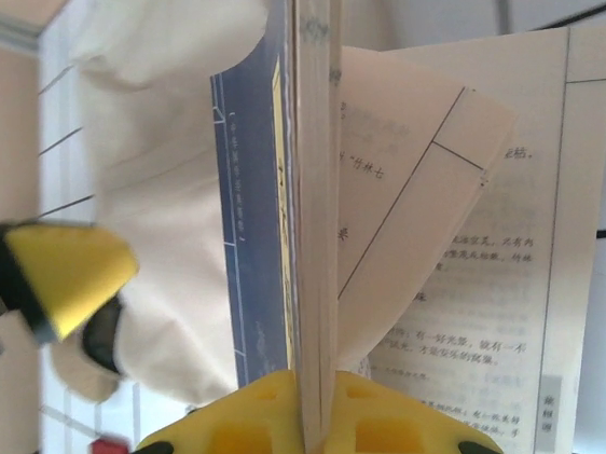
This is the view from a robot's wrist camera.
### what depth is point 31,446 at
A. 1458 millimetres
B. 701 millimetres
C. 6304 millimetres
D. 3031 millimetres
B. 701 millimetres

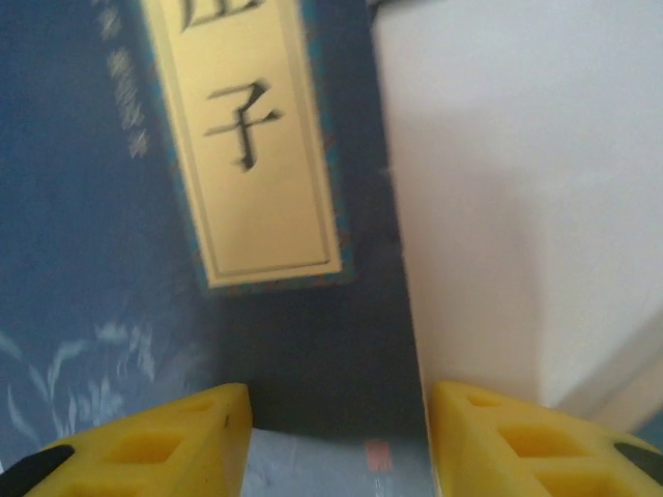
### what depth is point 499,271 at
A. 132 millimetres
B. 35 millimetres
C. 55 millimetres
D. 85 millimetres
D. 85 millimetres

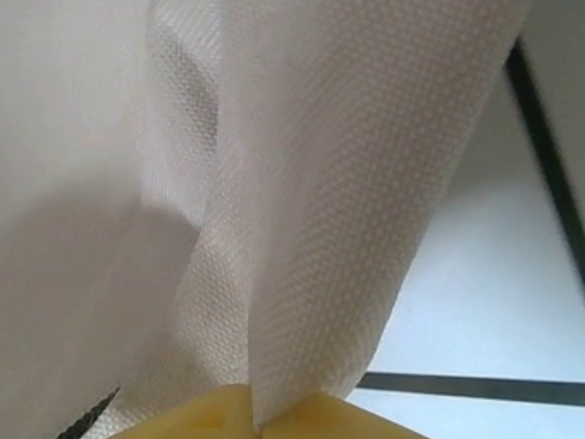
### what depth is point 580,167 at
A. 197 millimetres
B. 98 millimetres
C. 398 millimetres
B. 98 millimetres

